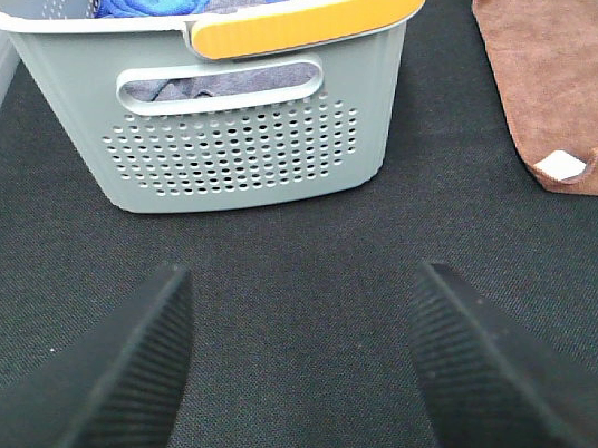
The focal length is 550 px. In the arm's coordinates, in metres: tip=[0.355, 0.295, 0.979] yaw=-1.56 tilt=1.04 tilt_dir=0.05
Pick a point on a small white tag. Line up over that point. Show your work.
Small white tag: at (560, 165)
Going straight down, the gripper lands: below the picture
Offset right in the picture ≈ 0.200 m
Offset up in the picture ≈ 0.223 m
Picture right, in the arm's axes = (cos(yaw), sin(yaw)) = (cos(-1.56), sin(-1.56)) = (0.011, -1.000)
Picture up, in the arm's axes = (-sin(yaw), cos(yaw)) = (1.000, 0.011)
Move = offset right × picture right + offset up × picture up = 0.200 × (0.011, -1.000) + 0.223 × (1.000, 0.011) = (0.225, -0.198) m
Goal = tip + move = (0.355, 0.295) + (0.225, -0.198) = (0.580, 0.097) m
Length of the move = √(0.225² + (-0.198)²) = 0.300 m
Already lined up (within 0.02 m)? 0.300 ≥ 0.02, so no
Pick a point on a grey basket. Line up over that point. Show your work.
Grey basket: at (305, 140)
Going straight down, the gripper lands: below the picture
Offset right in the picture ≈ -0.002 m
Offset up in the picture ≈ 0.195 m
Picture right, in the arm's axes = (cos(yaw), sin(yaw)) = (cos(-1.56), sin(-1.56)) = (0.011, -1.000)
Picture up, in the arm's axes = (-sin(yaw), cos(yaw)) = (1.000, 0.011)
Move = offset right × picture right + offset up × picture up = -0.002 × (0.011, -1.000) + 0.195 × (1.000, 0.011) = (0.195, 0.004) m
Goal = tip + move = (0.355, 0.295) + (0.195, 0.004) = (0.550, 0.299) m
Length of the move = √(0.195² + 0.004²) = 0.195 m
Already lined up (within 0.02 m)? 0.195 ≥ 0.02, so no
